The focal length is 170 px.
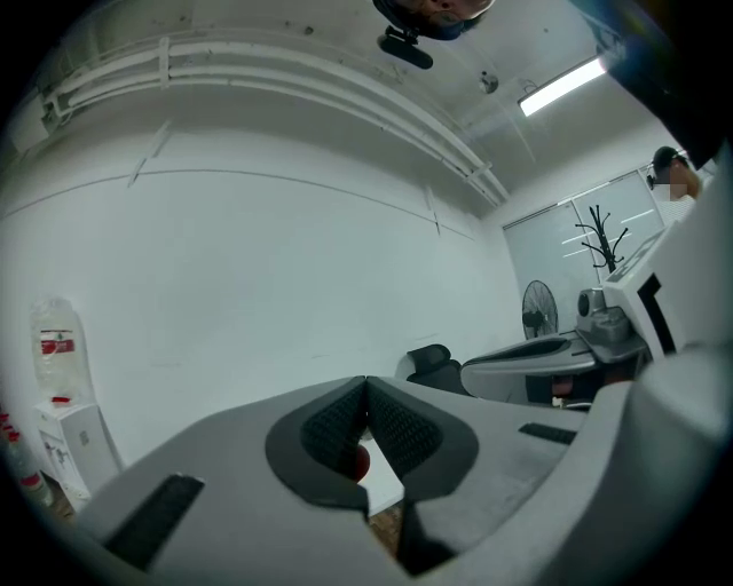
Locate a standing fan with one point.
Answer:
(538, 311)

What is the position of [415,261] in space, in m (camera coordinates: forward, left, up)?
(1.377, -0.411, 0.251)

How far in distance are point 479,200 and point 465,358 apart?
2692 mm

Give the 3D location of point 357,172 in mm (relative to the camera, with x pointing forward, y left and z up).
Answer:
(1333, 63, 1049)

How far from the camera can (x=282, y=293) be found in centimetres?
83.3

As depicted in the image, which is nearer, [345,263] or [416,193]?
[345,263]

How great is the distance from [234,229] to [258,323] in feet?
1.731

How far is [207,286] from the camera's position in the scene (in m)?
0.658

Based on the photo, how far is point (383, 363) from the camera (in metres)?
1.012

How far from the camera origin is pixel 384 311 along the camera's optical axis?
1109 millimetres

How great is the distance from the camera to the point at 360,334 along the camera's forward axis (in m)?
0.989

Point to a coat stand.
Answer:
(599, 235)

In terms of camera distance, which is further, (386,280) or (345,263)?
(386,280)

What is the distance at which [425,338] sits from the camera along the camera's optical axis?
123.1cm

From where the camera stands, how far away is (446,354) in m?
1.103

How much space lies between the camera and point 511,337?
2.058 m

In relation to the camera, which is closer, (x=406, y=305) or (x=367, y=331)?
(x=367, y=331)

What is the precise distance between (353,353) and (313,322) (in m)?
0.285

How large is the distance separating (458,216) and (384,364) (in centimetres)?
213.9
